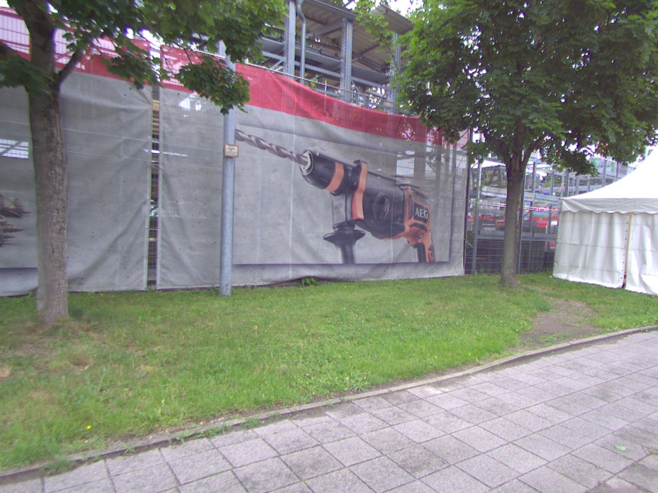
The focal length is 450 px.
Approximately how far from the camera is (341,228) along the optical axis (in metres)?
9.94

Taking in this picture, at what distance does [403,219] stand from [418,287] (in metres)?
2.21

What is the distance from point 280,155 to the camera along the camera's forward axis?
9.07 m

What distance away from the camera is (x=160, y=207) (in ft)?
25.9

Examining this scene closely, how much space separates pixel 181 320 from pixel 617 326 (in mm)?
6232

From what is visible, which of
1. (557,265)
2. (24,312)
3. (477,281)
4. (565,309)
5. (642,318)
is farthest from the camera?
(557,265)

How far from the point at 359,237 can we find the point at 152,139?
463 centimetres

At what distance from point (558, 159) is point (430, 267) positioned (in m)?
4.12

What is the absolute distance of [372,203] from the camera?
10.4m

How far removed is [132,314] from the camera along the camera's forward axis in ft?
19.3

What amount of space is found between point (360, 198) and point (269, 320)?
4810 millimetres

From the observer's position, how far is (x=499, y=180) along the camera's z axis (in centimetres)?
1367

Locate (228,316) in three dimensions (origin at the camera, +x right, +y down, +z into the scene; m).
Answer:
(-1.36, 0.91, 6.22)

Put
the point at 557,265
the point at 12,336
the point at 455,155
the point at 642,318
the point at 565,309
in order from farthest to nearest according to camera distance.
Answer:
1. the point at 557,265
2. the point at 455,155
3. the point at 565,309
4. the point at 642,318
5. the point at 12,336

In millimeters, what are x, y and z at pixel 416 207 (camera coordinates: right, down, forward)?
(2154, -929, 11085)

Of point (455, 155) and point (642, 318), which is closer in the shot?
point (642, 318)

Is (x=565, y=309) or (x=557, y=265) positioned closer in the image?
(x=565, y=309)

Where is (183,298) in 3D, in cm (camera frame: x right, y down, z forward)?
(-233, 80, 738)

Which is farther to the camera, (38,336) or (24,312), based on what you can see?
(24,312)

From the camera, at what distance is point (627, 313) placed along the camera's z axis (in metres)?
7.52

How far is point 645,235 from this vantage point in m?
11.0

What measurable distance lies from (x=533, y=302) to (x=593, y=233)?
5.43 meters

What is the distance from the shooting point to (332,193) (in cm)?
974
